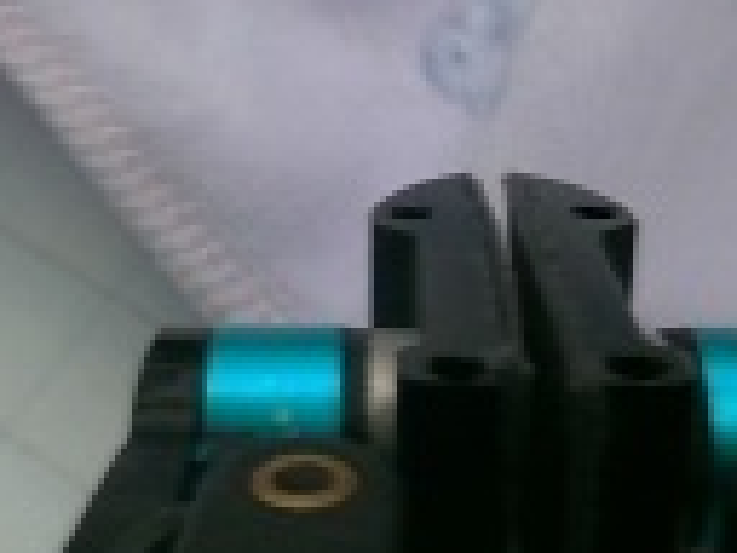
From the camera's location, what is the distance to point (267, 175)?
0.138 m

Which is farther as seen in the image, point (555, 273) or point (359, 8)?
point (359, 8)

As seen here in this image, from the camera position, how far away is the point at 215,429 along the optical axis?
0.084m

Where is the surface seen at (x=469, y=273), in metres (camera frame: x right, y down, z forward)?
(0.007, 0.000, 0.092)

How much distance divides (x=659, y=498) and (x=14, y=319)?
0.301ft

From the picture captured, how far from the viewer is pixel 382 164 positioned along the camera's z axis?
0.472 feet

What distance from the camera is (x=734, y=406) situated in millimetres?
82

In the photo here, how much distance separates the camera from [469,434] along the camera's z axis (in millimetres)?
79

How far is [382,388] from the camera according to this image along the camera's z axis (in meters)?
0.084

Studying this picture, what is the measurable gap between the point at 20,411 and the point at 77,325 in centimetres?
1.2

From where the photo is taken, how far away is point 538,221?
0.099 metres

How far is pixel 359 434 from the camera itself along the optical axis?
8.4 centimetres

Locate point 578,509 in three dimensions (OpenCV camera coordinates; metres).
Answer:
(0.013, 0.015, 0.080)

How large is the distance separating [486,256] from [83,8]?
71 mm

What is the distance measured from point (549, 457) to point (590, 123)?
0.061 metres

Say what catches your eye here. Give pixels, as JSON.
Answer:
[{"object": "stitched hem", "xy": [14, 54]}]
